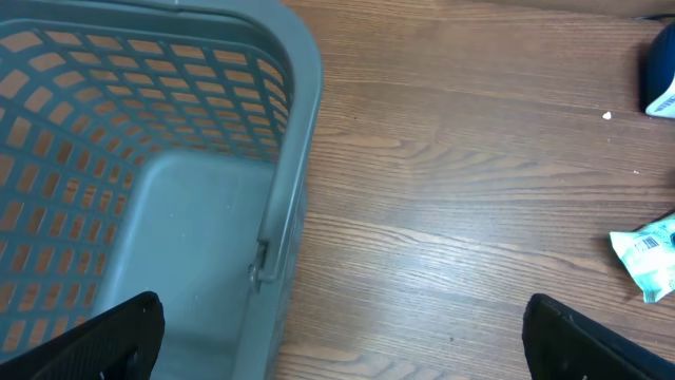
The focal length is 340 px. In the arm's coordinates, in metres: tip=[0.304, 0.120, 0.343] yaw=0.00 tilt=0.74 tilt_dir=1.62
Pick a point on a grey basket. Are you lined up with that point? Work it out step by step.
Grey basket: at (160, 94)
Where the gripper would land if lowered straight down: (350, 294)
Error right in the image ≈ -0.187 m
Error up in the image ≈ 0.192 m
Image right, in the arm's axes = (cos(yaw), sin(yaw)) = (cos(0.00), sin(0.00)) = (1.000, 0.000)
Image up, in the arm's axes = (-sin(yaw), cos(yaw)) = (0.000, 1.000)
Move = error right × image right + error up × image up = -0.187 × (1.000, 0.000) + 0.192 × (0.000, 1.000) = (-0.187, 0.192) m
New position = tip + move = (0.304, 0.120) + (-0.187, 0.192) = (0.117, 0.312) m
Length of the move = √((-0.187)² + 0.192²) = 0.268 m
Lined up (within 0.02 m)? 0.268 ≥ 0.02, so no
